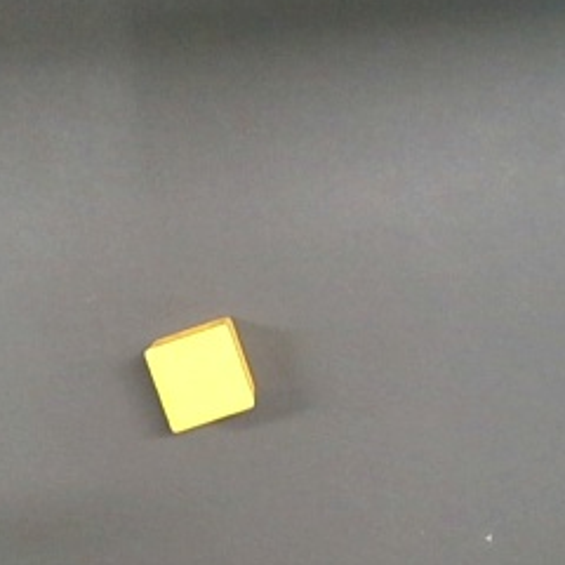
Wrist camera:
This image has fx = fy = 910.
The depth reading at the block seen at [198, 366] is 51.0cm.
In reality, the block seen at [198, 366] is 5.3cm wide.
